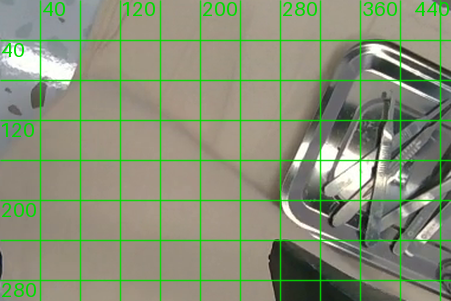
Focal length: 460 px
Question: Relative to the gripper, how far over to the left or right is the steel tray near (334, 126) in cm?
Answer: The left-right offset of the steel tray near (334, 126) with respect to the end effector is 14.6 cm to the right.

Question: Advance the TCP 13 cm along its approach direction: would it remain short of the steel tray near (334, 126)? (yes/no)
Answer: yes

